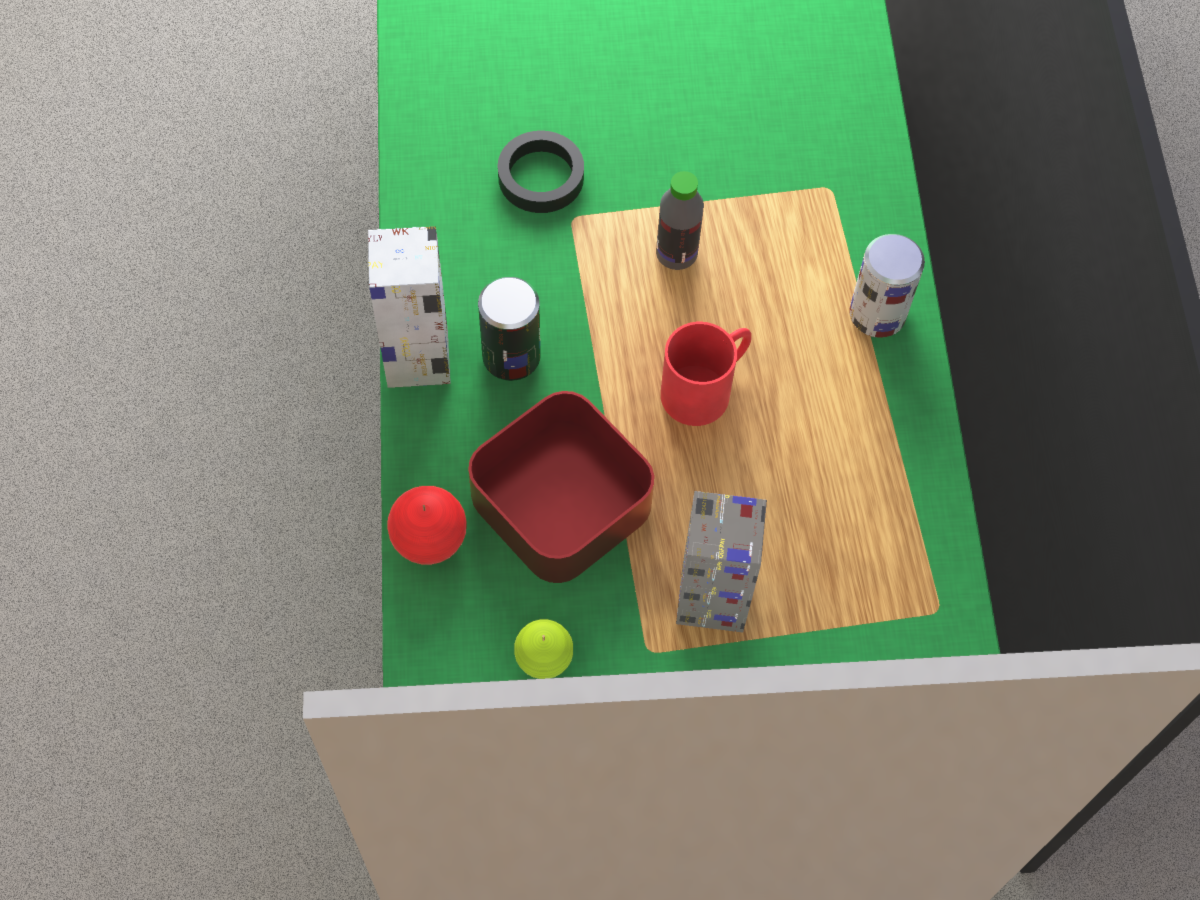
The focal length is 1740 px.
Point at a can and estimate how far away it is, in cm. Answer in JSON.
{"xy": [886, 285], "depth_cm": 189.9}
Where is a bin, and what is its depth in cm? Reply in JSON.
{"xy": [561, 486], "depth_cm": 190.4}
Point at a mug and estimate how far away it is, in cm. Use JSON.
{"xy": [700, 363], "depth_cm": 196.9}
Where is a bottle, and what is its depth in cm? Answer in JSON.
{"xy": [680, 222], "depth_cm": 194.9}
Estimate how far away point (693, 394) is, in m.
1.880
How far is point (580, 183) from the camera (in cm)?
206.8
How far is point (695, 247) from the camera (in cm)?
201.0
